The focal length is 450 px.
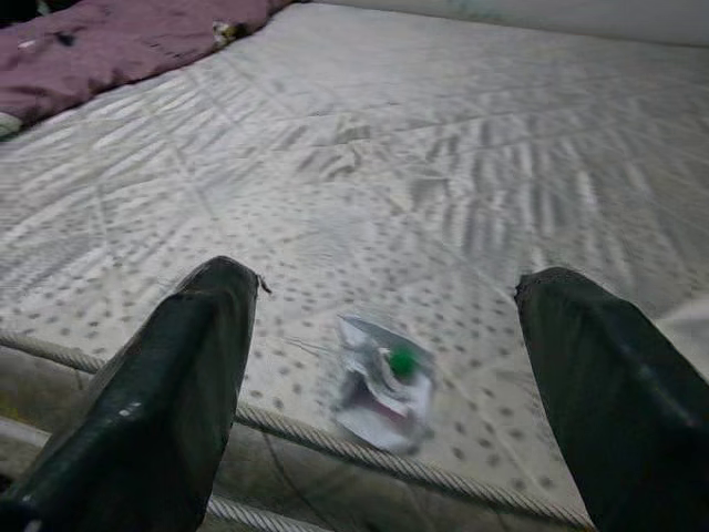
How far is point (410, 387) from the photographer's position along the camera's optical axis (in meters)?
0.304

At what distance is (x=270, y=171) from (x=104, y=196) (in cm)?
18.0

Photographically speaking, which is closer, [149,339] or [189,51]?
[149,339]

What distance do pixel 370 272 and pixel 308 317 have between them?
76mm

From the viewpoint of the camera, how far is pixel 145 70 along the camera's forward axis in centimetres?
77.5

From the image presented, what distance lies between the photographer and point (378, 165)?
0.563 m

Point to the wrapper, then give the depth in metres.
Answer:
[382,382], 0.302 metres

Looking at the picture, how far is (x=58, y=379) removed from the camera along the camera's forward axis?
1.029ft

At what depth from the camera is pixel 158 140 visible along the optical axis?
59.1 cm

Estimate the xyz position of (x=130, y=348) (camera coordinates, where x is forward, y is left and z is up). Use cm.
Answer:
(6.2, 3.1, -1.2)

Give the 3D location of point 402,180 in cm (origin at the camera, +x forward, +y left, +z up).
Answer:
(53.6, -5.8, 9.7)

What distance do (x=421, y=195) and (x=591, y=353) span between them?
1.475 ft

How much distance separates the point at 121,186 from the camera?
49.6cm

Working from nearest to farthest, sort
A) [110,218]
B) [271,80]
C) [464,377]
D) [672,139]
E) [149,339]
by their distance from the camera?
[149,339]
[464,377]
[110,218]
[672,139]
[271,80]

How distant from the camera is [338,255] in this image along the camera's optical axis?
41.8 cm

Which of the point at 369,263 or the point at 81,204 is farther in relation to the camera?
the point at 81,204

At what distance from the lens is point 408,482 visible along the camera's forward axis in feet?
0.873

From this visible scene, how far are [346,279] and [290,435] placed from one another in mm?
148
